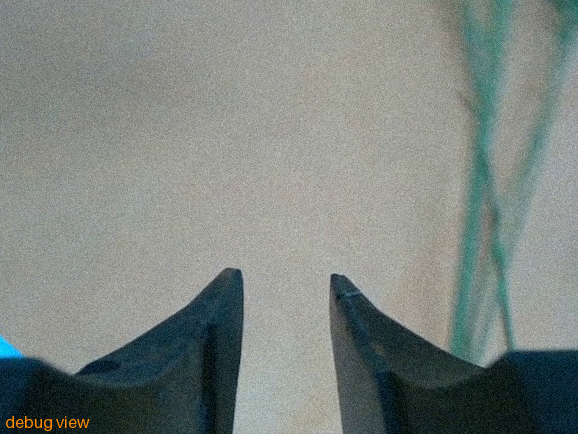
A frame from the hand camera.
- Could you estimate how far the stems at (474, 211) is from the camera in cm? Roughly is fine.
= 34
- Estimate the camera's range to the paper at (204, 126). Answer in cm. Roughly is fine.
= 23
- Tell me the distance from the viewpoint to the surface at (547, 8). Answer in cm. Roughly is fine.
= 37
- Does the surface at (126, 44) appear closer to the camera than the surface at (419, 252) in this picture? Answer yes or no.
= yes
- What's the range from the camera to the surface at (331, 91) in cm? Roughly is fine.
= 27
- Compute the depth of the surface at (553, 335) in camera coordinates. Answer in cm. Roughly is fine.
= 41
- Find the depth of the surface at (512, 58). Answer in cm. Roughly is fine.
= 35
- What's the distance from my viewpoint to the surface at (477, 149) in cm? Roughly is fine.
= 34
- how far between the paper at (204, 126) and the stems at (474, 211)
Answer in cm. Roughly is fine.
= 22
